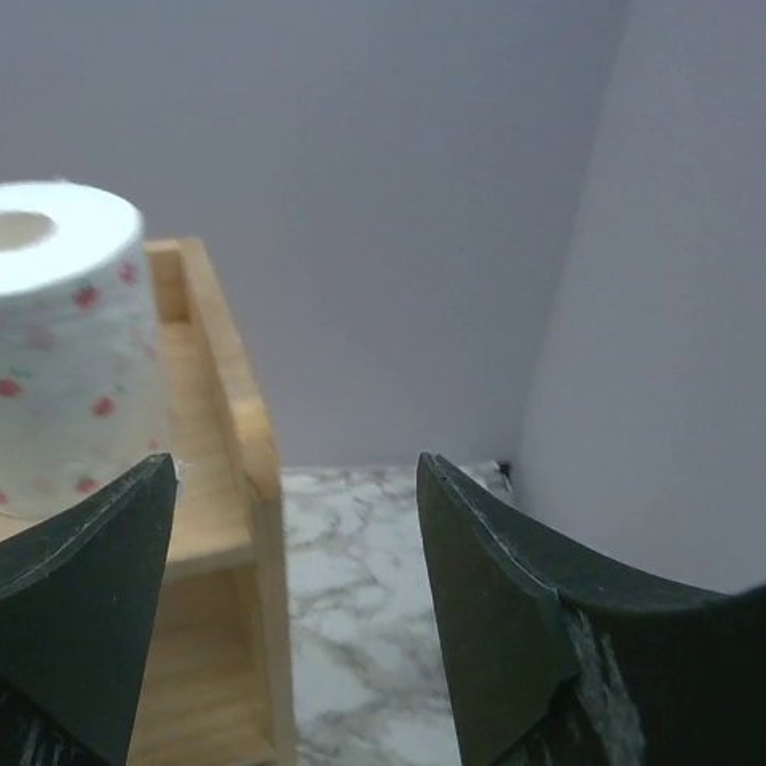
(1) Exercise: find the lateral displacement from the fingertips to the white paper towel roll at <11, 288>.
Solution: 9.9 centimetres left
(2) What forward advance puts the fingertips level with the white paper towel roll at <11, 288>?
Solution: about 8.4 centimetres
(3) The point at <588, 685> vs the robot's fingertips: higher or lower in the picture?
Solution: lower
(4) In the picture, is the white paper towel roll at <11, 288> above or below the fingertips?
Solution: above
